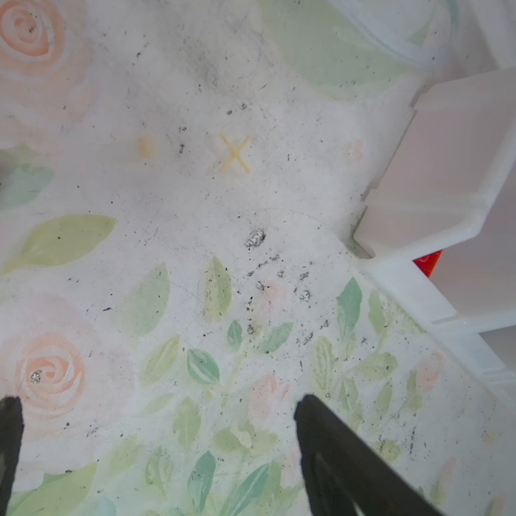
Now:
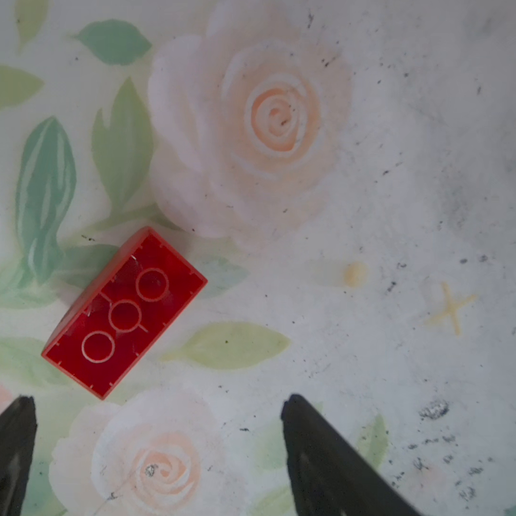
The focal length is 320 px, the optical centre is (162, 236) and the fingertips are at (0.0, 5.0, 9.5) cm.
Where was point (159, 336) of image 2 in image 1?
out of view
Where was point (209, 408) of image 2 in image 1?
[68, 302]
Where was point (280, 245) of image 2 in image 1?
[72, 138]
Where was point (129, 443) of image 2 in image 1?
[4, 360]
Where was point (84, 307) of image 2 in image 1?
out of view
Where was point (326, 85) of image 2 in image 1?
out of view
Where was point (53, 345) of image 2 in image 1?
out of view
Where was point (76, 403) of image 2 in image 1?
out of view
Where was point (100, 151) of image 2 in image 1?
out of view
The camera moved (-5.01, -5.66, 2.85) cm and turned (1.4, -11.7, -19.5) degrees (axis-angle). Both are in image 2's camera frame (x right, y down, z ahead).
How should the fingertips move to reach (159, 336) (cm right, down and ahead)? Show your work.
Match in image 1: out of view, so can't triangulate
Depth ≈ 12.7 cm
Right of the camera ≈ -0.1 cm
Down from the camera ≈ 3.7 cm
Offset = (right, down, depth) - fingertips = (-0.1, 3.7, 12.7) - (0.0, 5.0, 9.5) = (-0.1, -1.3, 3.2) cm
Between the fingers? no
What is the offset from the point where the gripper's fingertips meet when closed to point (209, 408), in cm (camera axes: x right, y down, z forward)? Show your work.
Match in image 1: (68, 302)
Lens distortion: small
With the camera's turn undone = (68, 302) rotated by (-1.4, 11.7, 19.5) degrees = (117, 284)
Shift in y = 284 - 408 = -124 px
Pixels from centre = 284 - 236 = 48 px
Depth = (focal length × move down - pixels from centre × move ahead) / shift = (320 × (-5.66) - 48 × 2.85) / (-124) = (-1811.2 - 136.8) / (-124) = -1948 / (-124) = 15.7 cm
Right of the camera ≈ 2.3 cm
Down from the camera ≈ 7.9 cm
Offset = (right, down, depth) - fingertips = (2.3, 7.9, 15.7) - (0.0, 5.0, 9.5) = (2.3, 2.9, 6.2) cm
Between the fingers? no
